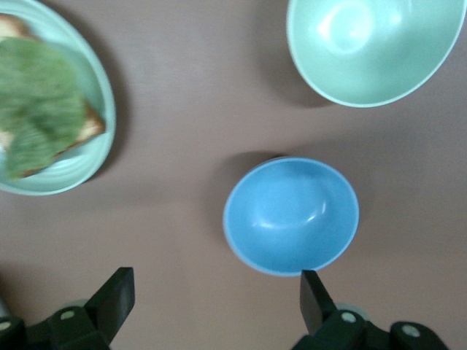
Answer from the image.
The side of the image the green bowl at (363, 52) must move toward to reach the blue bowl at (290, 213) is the left.
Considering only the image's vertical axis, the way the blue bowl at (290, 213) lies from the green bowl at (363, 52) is down.
